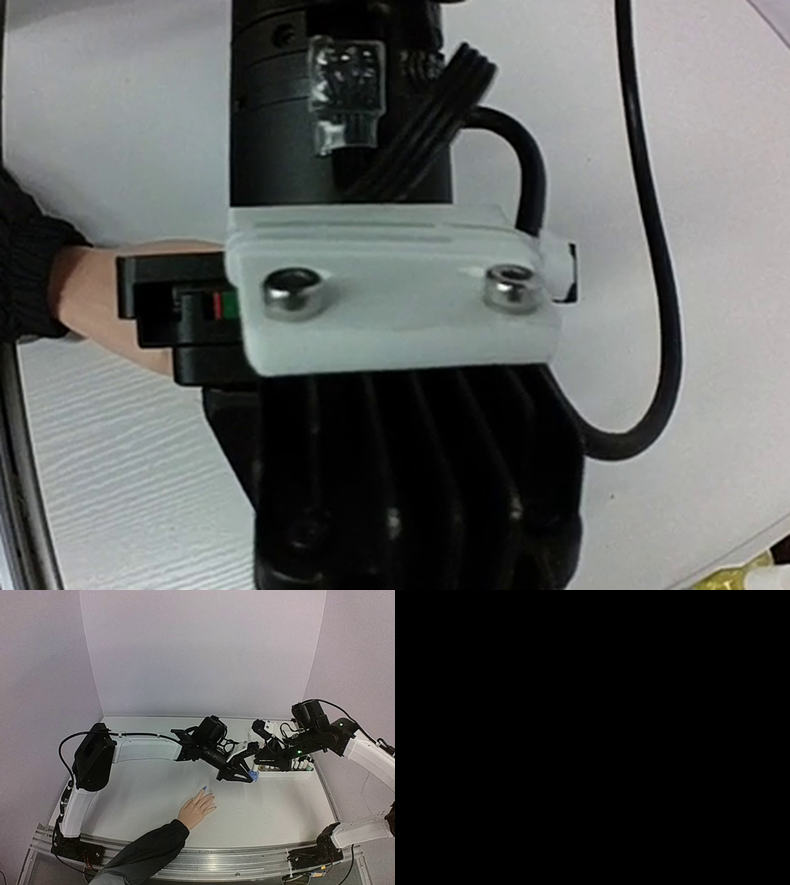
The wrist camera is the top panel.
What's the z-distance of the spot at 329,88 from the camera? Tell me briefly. The camera is 12.6 cm from the spot at 329,88.
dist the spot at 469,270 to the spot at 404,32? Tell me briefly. The distance is about 8.0 cm.
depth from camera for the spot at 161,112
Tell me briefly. Roughly 42.8 cm from the viewpoint.
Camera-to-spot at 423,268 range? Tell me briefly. Estimated at 7.7 cm.
